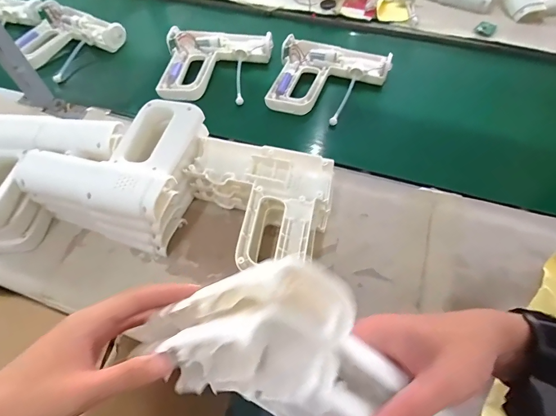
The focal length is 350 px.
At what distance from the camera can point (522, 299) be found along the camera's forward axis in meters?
0.461

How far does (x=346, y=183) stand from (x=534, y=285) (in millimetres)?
290

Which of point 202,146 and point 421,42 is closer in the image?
point 202,146

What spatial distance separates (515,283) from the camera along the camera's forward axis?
471 mm

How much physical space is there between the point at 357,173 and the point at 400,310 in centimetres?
22.4

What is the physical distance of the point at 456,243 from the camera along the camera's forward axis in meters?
0.492

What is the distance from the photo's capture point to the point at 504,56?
74.5 centimetres

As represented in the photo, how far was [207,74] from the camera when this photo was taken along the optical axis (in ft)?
2.305

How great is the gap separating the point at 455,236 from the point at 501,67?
1.665 ft

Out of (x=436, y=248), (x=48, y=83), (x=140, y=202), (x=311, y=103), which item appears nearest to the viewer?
(x=140, y=202)

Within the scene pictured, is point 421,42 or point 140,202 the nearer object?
point 140,202

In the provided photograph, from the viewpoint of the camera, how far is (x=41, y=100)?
2.155 ft

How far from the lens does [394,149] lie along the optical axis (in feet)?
3.420

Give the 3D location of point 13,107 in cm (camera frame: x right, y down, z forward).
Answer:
(-52.0, -19.9, 68.2)

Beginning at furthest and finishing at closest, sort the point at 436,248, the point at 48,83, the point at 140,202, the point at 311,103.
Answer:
the point at 48,83 > the point at 311,103 > the point at 436,248 > the point at 140,202

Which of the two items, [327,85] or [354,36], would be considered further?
[354,36]

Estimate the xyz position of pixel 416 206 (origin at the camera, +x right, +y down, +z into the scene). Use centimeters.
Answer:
(21.0, -0.2, 52.6)

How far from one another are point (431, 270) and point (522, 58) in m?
0.566

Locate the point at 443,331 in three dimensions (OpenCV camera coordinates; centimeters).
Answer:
(11.6, 8.7, 24.3)

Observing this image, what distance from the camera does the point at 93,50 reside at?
0.776 metres

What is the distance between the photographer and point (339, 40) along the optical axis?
2.587 ft

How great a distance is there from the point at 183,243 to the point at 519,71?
79.9 cm

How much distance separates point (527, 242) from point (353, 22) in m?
0.583
